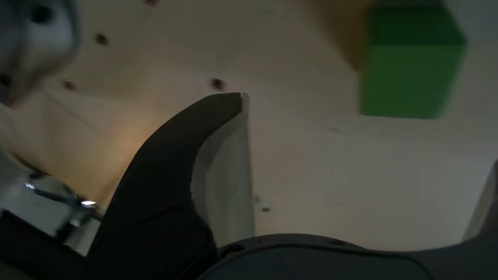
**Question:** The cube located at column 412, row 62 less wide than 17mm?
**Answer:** Nope.

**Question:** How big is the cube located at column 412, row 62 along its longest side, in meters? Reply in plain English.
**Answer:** At full length, the cube located at column 412, row 62 measures close to 0.055m.

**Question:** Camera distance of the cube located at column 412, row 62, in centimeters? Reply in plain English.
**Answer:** The cube located at column 412, row 62 appears at a camera distance of 15.2cm.

